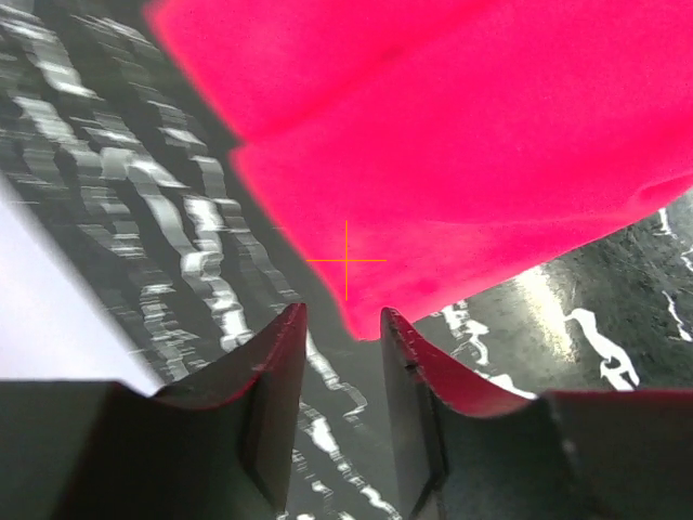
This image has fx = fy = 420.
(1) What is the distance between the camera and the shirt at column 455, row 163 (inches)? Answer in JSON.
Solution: {"value_in": 6.8}
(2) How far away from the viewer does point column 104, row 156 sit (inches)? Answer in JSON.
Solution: {"value_in": 9.8}
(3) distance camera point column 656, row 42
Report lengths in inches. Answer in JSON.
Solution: {"value_in": 5.3}
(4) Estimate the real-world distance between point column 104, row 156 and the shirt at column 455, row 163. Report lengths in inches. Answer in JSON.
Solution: {"value_in": 8.0}
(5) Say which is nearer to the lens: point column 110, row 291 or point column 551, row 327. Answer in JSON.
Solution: {"value": "point column 551, row 327"}
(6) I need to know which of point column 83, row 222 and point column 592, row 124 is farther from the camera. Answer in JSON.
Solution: {"value": "point column 83, row 222"}
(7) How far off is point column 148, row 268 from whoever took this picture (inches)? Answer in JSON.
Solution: {"value_in": 10.8}
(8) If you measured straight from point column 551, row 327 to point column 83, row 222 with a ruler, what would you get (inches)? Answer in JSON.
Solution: {"value_in": 11.4}
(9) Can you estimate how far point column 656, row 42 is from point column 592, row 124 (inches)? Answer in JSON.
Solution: {"value_in": 1.1}
